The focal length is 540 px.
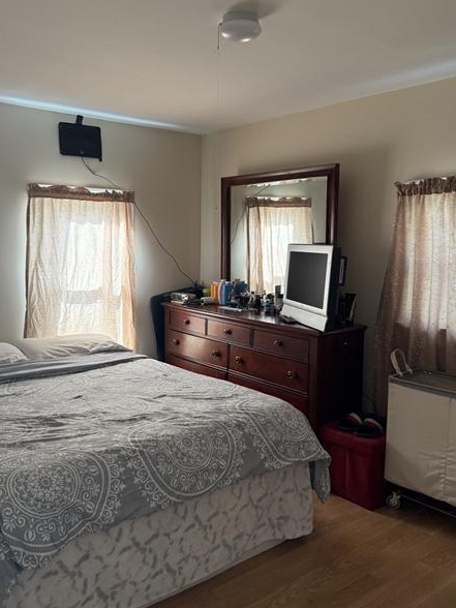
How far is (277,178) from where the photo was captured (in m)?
4.09

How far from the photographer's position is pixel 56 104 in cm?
390

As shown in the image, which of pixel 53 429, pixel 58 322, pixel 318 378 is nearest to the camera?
pixel 53 429

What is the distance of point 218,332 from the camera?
4063 millimetres

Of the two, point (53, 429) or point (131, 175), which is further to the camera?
point (131, 175)

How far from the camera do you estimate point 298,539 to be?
2.82m

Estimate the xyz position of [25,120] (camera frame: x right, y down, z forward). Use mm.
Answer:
(-1484, -1344, 3887)

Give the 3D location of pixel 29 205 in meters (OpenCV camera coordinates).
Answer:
(-1.46, -0.73, 3.92)

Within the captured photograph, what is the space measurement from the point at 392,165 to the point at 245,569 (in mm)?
2529

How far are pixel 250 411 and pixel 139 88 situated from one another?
219 cm

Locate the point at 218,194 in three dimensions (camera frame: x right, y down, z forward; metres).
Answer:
(-0.09, -0.98, 4.87)

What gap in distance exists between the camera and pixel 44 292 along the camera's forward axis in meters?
4.02

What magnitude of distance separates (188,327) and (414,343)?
1.76 meters

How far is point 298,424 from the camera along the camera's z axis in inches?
108

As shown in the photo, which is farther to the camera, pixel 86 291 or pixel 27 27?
pixel 86 291

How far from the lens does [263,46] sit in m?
2.70

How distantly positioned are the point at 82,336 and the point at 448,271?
8.18 feet

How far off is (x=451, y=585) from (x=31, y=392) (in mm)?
2249

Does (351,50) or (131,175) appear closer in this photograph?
(351,50)

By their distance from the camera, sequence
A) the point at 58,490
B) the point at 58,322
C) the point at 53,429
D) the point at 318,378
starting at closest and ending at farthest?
1. the point at 58,490
2. the point at 53,429
3. the point at 318,378
4. the point at 58,322

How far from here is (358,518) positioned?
3.08 meters

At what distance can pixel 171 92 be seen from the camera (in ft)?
11.7

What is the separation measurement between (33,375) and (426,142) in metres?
2.77
